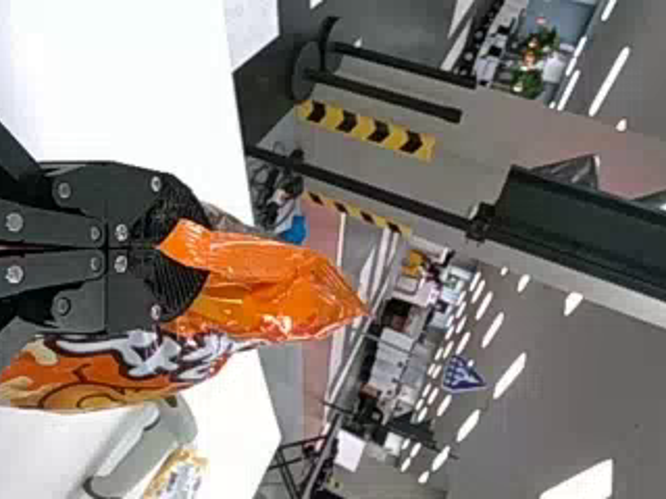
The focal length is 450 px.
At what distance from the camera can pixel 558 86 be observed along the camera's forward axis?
1091.2 cm

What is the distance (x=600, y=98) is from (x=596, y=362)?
553.4cm

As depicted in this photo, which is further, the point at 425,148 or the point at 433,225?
the point at 433,225

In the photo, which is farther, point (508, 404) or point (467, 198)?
point (508, 404)

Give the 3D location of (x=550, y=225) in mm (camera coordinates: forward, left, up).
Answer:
(1554, -766, 84)

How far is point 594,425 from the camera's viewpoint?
12.132 ft

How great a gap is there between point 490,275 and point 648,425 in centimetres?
823.8

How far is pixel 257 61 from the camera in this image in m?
2.003

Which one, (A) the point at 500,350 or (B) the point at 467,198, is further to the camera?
(A) the point at 500,350

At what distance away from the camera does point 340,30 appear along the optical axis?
106.26 inches

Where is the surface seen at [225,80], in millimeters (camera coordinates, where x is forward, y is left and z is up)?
(548, 129, 205)

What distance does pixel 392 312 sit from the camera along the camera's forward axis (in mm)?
10736

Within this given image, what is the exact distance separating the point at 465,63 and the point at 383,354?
263.78 inches

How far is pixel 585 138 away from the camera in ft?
8.245

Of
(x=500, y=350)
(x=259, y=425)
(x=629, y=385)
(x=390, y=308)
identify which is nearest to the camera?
(x=259, y=425)

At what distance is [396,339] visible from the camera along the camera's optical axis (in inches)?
407.04

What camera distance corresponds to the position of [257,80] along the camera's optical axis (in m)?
2.062

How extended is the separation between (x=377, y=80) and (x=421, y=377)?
10354 mm

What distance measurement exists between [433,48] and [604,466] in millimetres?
4746

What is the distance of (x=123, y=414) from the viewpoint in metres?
0.615

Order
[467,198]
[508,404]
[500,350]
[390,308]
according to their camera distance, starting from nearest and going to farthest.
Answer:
[467,198] → [508,404] → [500,350] → [390,308]

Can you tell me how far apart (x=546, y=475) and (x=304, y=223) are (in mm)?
3454

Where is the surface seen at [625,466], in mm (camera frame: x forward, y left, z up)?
(3029, -2032, -1515)
